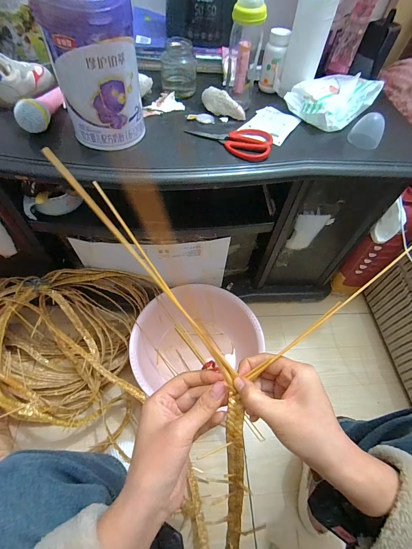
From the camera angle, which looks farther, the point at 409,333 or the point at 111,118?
the point at 409,333

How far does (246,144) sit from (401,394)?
33.30 inches

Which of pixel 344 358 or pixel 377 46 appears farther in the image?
pixel 344 358

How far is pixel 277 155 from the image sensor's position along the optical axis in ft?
1.675

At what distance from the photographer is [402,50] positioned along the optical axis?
77.7cm

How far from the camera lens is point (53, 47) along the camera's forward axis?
374mm

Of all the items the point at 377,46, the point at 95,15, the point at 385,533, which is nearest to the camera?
the point at 385,533

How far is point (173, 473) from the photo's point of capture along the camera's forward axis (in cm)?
24.8

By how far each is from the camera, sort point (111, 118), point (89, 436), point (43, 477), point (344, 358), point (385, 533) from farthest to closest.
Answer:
point (344, 358) > point (89, 436) > point (111, 118) > point (43, 477) > point (385, 533)

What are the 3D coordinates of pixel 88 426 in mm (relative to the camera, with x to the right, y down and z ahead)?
(-313, 405, 729)

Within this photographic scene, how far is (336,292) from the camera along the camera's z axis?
981 millimetres

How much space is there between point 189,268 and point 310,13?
1.989ft

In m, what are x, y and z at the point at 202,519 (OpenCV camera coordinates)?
(-0.009, 0.552, 0.616)

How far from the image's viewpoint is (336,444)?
25.1 cm

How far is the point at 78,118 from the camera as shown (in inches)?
17.35

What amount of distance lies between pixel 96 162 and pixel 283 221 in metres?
0.432

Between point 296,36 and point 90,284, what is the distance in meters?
0.733

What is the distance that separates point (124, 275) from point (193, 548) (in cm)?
67.2

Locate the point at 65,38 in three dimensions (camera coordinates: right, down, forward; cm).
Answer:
(-18.4, -30.8, 35.7)

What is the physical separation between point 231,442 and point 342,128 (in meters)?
0.598

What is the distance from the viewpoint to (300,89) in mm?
558

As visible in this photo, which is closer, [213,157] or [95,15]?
[95,15]

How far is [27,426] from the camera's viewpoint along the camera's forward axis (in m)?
0.717
